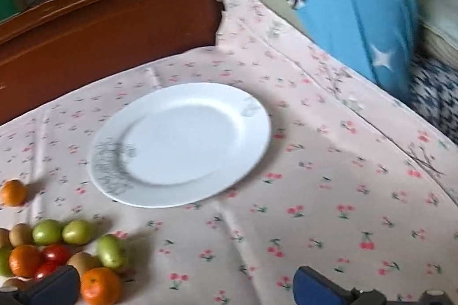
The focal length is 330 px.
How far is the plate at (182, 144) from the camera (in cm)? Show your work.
True size ≈ 20.6 cm
Edges: (87, 163), (272, 126)
Apparent size = √((272 − 87)² + (163 − 126)²) = 189 px
Distance = focal length × true size / apparent size = 330 × 20.6 / 189 = 36.0 cm
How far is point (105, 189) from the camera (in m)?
0.33
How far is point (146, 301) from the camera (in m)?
0.25
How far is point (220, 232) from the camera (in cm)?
27.9
